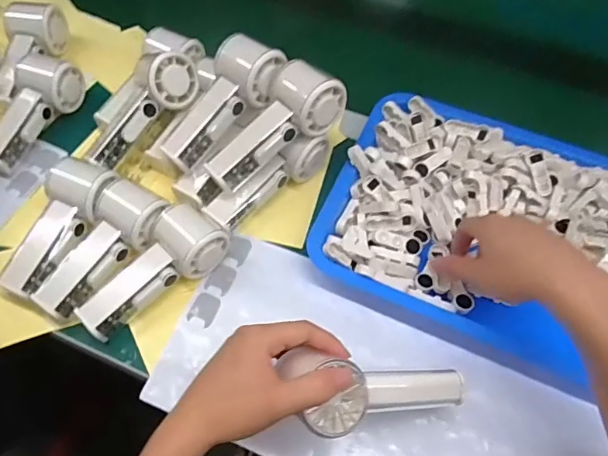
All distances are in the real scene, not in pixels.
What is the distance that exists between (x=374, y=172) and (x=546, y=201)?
18.6 centimetres

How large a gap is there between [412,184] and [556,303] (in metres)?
0.21

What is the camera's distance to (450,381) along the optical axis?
0.39m

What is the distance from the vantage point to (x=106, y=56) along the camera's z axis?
25.63 inches

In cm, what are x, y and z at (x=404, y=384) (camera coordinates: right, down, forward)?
(8.5, 13.4, 40.4)

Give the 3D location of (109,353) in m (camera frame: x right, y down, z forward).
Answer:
(-0.183, 0.117, 0.424)

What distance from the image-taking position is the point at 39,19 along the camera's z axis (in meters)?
0.59

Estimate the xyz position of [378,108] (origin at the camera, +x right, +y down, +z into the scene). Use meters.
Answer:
(0.083, -0.134, 0.564)

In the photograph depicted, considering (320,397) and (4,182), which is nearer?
(320,397)

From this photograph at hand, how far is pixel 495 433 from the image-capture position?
0.42m

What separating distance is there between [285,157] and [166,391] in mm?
264

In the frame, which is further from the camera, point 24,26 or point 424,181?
point 24,26

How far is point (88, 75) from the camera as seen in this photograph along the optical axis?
611 millimetres

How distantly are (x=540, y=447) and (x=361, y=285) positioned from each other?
0.21 meters

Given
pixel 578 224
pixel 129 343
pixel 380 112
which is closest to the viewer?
pixel 129 343

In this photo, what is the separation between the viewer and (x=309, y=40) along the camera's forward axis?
885 millimetres

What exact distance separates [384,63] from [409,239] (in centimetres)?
48.7

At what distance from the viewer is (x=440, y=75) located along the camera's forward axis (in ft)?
2.79

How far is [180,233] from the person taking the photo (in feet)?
1.45

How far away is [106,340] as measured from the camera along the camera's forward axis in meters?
0.42

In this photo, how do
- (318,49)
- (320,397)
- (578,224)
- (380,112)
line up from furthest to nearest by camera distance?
(318,49), (380,112), (578,224), (320,397)

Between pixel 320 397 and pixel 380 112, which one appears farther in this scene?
pixel 380 112

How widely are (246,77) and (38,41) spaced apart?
0.31 m
